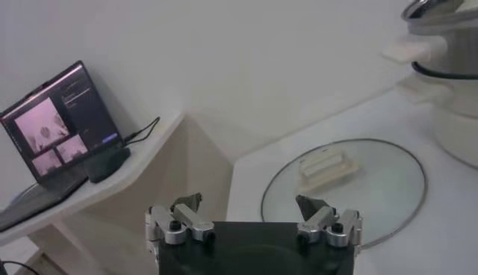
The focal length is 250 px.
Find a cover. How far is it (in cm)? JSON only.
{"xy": [346, 184], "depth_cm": 42.9}
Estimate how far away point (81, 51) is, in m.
0.660
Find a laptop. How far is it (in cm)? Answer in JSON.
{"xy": [60, 123], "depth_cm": 71.1}
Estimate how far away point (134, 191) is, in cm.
82.4
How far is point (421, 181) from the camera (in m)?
0.361
